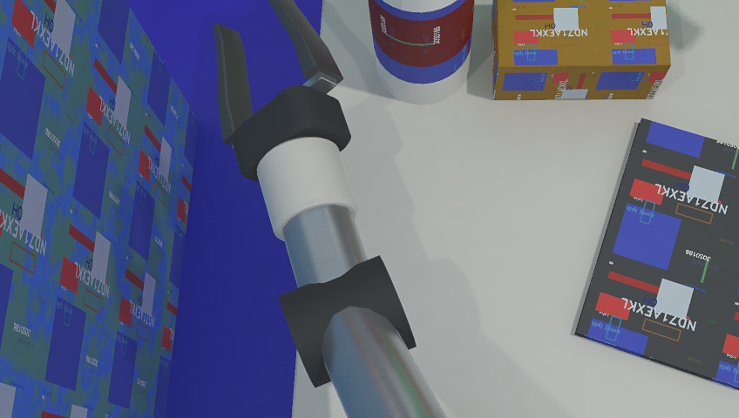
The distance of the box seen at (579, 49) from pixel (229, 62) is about 25.8 cm.
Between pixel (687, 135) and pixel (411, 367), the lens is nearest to pixel (411, 367).
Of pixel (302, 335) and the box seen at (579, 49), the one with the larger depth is the box seen at (579, 49).
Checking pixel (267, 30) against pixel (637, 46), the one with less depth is pixel (637, 46).
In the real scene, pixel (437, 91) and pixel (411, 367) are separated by 29.6 cm, point to point.
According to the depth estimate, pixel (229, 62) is 69.9 cm from the camera.
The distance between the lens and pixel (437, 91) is 75.0 cm.
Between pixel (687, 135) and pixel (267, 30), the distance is 113.0 cm.
